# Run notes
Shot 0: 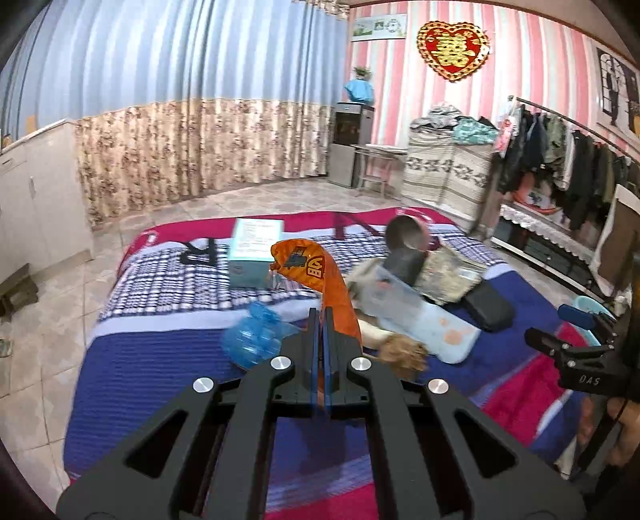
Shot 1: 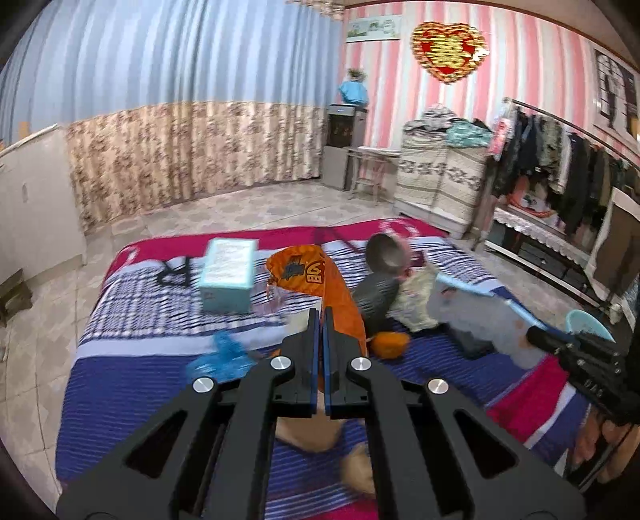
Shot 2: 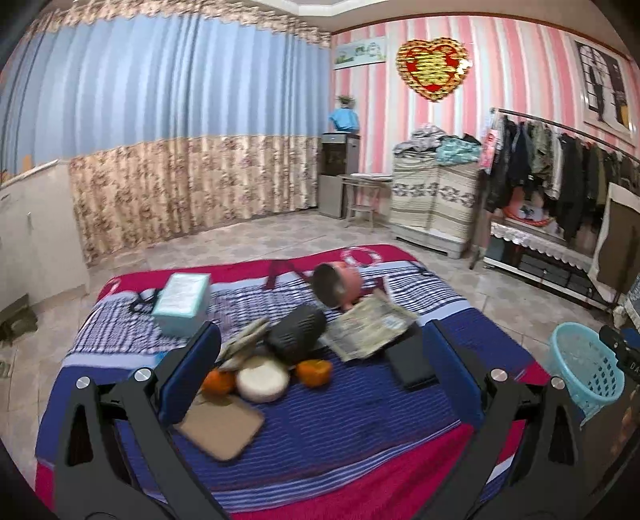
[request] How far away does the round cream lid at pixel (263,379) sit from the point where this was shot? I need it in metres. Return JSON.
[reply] {"result_m": 0.25}
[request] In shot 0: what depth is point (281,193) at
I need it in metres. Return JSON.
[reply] {"result_m": 2.38}
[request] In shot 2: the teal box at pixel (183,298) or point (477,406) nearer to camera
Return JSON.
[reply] {"result": "point (477,406)"}
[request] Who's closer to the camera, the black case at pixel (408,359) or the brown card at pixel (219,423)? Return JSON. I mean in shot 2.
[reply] {"result": "brown card"}
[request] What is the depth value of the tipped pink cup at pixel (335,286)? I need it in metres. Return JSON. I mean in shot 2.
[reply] {"result_m": 0.39}
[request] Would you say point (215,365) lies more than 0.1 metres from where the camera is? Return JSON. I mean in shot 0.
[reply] {"result": true}
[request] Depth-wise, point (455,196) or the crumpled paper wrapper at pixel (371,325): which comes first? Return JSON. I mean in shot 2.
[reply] {"result": "crumpled paper wrapper at pixel (371,325)"}
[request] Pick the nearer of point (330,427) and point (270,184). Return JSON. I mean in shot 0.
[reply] {"result": "point (330,427)"}
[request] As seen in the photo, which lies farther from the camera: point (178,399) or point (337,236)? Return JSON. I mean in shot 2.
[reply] {"result": "point (337,236)"}
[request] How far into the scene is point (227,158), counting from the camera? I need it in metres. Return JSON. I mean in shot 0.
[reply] {"result_m": 2.19}
